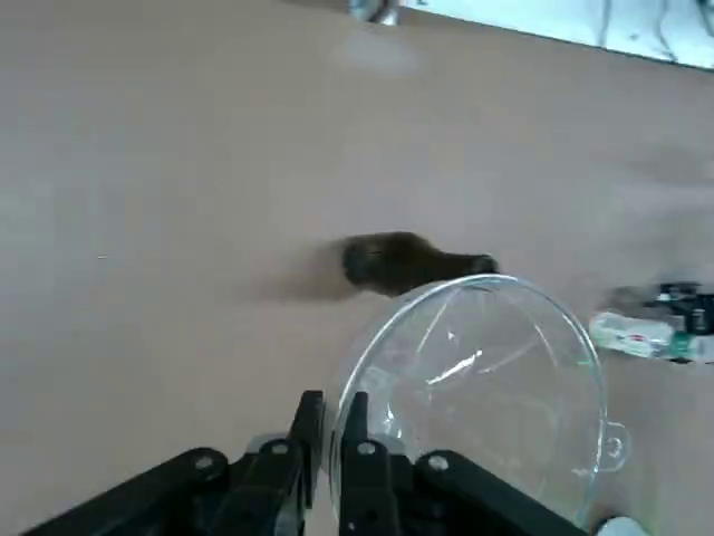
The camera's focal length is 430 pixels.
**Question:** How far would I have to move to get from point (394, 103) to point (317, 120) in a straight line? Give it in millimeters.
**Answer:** 131

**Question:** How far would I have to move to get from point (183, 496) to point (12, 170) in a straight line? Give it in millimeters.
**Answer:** 577

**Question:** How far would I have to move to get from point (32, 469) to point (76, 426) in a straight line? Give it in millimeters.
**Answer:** 66

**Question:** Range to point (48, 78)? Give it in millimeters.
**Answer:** 515

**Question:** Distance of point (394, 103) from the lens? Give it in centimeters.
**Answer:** 67.6

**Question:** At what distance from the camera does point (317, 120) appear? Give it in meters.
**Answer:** 0.634

